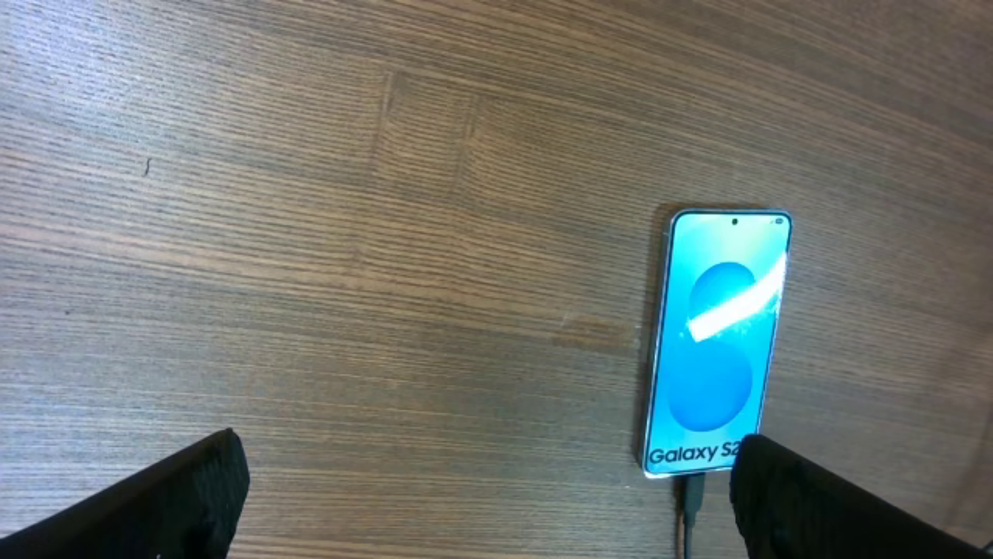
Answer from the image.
**my fingertips and the phone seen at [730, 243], less than 40 cm apart?
1) No
2) Yes**
2) Yes

